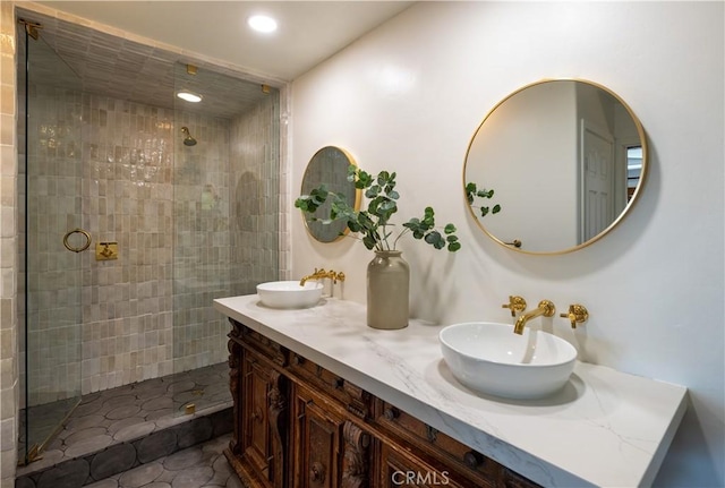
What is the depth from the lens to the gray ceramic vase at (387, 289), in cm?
135.4
